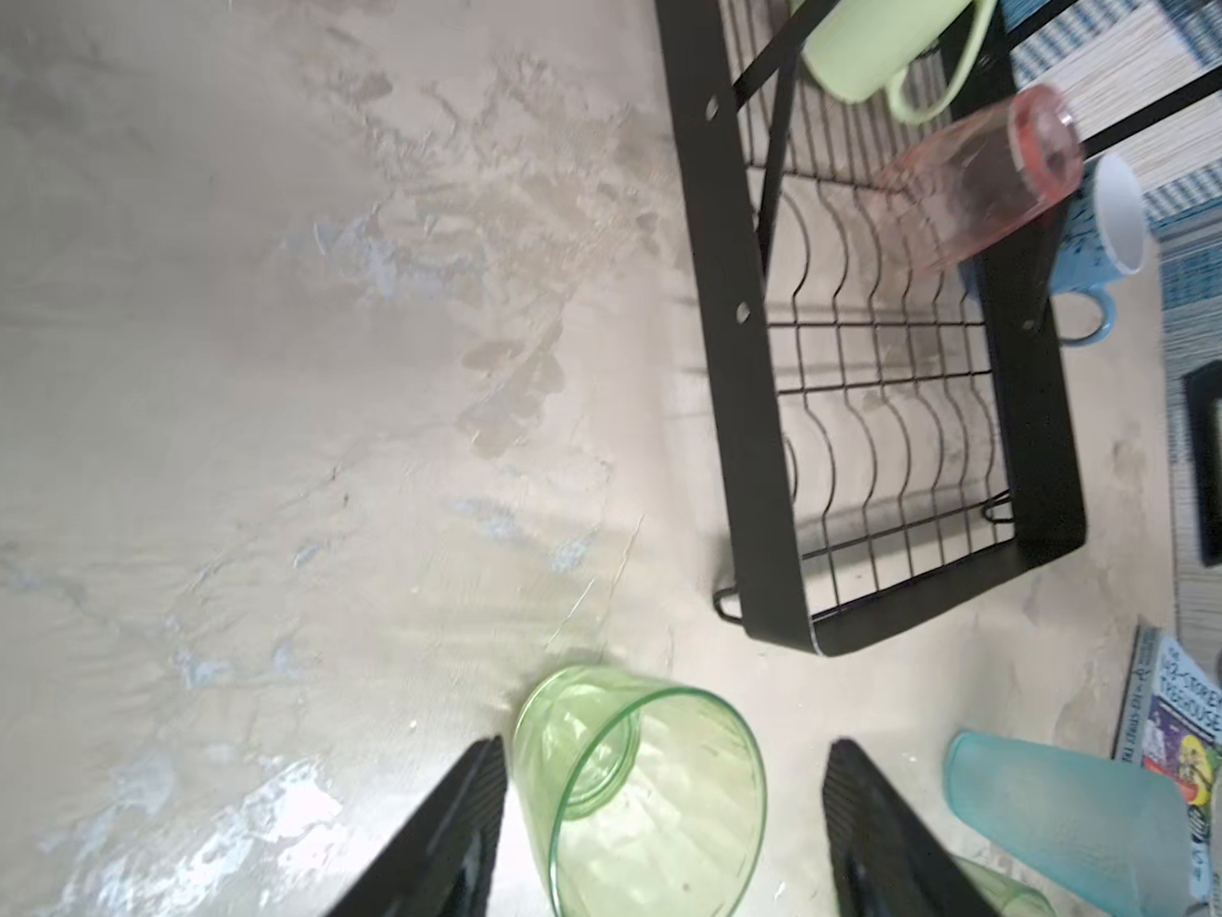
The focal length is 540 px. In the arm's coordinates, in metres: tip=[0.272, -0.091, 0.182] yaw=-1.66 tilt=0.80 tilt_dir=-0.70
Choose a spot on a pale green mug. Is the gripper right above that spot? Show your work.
Pale green mug: pixel (862, 48)
Spot straight below the gripper: (476, 643)
Error right in the image ≈ 0.193 m
Error up in the image ≈ 0.316 m
Image right, in the arm's axes = (cos(yaw), sin(yaw)) = (cos(-1.66), sin(-1.66)) = (-0.089, -0.996)
Image up, in the arm's axes = (-sin(yaw), cos(yaw)) = (0.996, -0.089)
Move = error right × image right + error up × image up = 0.193 × (-0.089, -0.996) + 0.316 × (0.996, -0.089) = (0.298, -0.220) m
Goal = tip + move = (0.272, -0.091) + (0.298, -0.220) = (0.570, -0.311) m
Length of the move = √(0.298² + (-0.220)²) = 0.370 m
Lined up (within 0.02 m)? 0.370 ≥ 0.02, so no
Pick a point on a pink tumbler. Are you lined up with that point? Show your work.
Pink tumbler: pixel (1000, 164)
Spot straight below the gripper: (476, 643)
Error right in the image ≈ 0.261 m
Error up in the image ≈ 0.246 m
Image right, in the arm's axes = (cos(yaw), sin(yaw)) = (cos(-1.66), sin(-1.66)) = (-0.089, -0.996)
Image up, in the arm's axes = (-sin(yaw), cos(yaw)) = (0.996, -0.089)
Move = error right × image right + error up × image up = 0.261 × (-0.089, -0.996) + 0.246 × (0.996, -0.089) = (0.222, -0.282) m
Goal = tip + move = (0.272, -0.091) + (0.222, -0.282) = (0.494, -0.373) m
Length of the move = √(0.222² + (-0.282)²) = 0.359 m
Lined up (within 0.02 m)? 0.359 ≥ 0.02, so no
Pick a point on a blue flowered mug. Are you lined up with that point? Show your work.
Blue flowered mug: pixel (1101, 254)
Spot straight below the gripper: (476, 643)
Error right in the image ≈ 0.383 m
Error up in the image ≈ 0.227 m
Image right, in the arm's axes = (cos(yaw), sin(yaw)) = (cos(-1.66), sin(-1.66)) = (-0.089, -0.996)
Image up, in the arm's axes = (-sin(yaw), cos(yaw)) = (0.996, -0.089)
Move = error right × image right + error up × image up = 0.383 × (-0.089, -0.996) + 0.227 × (0.996, -0.089) = (0.192, -0.402) m
Goal = tip + move = (0.272, -0.091) + (0.192, -0.402) = (0.464, -0.493) m
Length of the move = √(0.192² + (-0.402)²) = 0.445 m
Lined up (within 0.02 m)? 0.445 ≥ 0.02, so no
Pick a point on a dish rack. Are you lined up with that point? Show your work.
Dish rack: pixel (888, 387)
Spot straight below the gripper: (476, 643)
Error right in the image ≈ 0.273 m
Error up in the image ≈ 0.146 m
Image right, in the arm's axes = (cos(yaw), sin(yaw)) = (cos(-1.66), sin(-1.66)) = (-0.089, -0.996)
Image up, in the arm's axes = (-sin(yaw), cos(yaw)) = (0.996, -0.089)
Move = error right × image right + error up × image up = 0.273 × (-0.089, -0.996) + 0.146 × (0.996, -0.089) = (0.121, -0.285) m
Goal = tip + move = (0.272, -0.091) + (0.121, -0.285) = (0.393, -0.376) m
Length of the move = √(0.121² + (-0.285)²) = 0.310 m
Lined up (within 0.02 m)? 0.310 ≥ 0.02, so no
